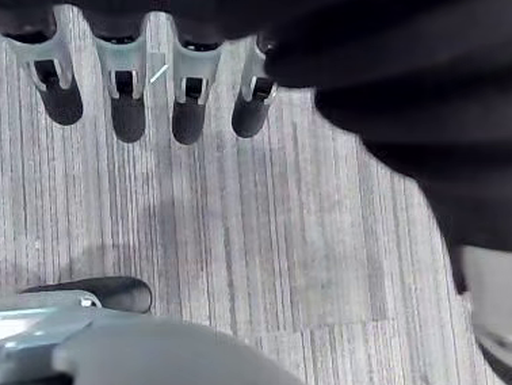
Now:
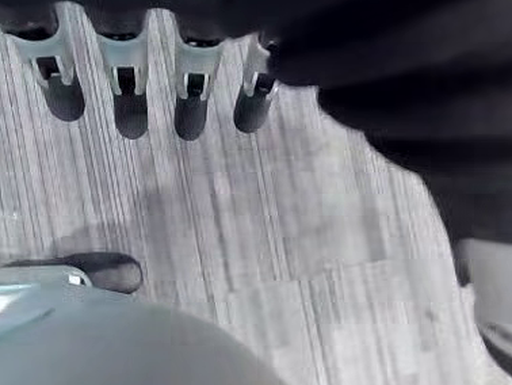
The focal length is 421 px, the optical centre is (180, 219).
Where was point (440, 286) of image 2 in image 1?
[437, 352]
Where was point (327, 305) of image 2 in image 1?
[327, 360]
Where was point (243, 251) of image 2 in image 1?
[251, 298]
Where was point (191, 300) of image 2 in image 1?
hidden
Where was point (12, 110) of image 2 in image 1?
[47, 143]
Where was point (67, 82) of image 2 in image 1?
on the gripper
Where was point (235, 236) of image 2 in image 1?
[244, 283]
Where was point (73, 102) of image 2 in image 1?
on the gripper
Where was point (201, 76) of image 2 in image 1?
on the gripper
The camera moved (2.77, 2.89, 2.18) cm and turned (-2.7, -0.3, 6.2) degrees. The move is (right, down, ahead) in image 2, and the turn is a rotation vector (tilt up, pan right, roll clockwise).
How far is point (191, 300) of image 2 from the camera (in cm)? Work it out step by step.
Match in image 1: hidden, so can't triangulate
Depth ~ 58.0 cm
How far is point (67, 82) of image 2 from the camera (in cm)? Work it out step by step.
Match in image 1: it moves with the camera, so can't triangulate
Depth ~ 15.1 cm
